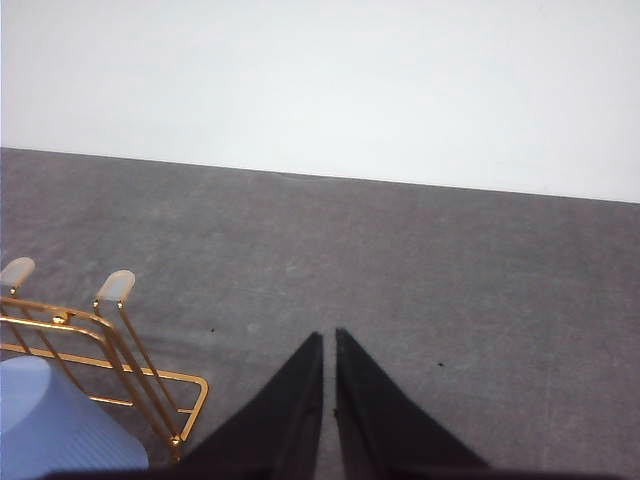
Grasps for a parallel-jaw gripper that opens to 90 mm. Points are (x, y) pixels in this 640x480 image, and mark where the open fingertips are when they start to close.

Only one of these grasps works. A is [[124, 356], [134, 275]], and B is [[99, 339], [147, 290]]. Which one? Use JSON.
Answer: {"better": "B", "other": "blocked"}

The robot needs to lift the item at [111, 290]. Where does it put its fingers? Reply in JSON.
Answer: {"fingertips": [[104, 307], [152, 321]]}

